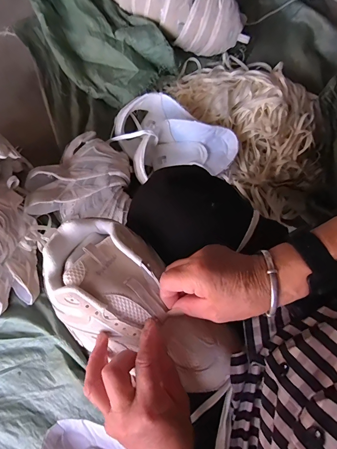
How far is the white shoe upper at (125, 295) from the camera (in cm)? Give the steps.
Edge pixels: (55, 231), (216, 390)
Real span ≈ 24.8 cm
Span in the image = √((216 − 55)² + (390 − 231)²) = 226 px
Focal length ≈ 310 px
Depth = focal length × real span / span in the image = 310 × 24.8 / 226 = 34.0 cm
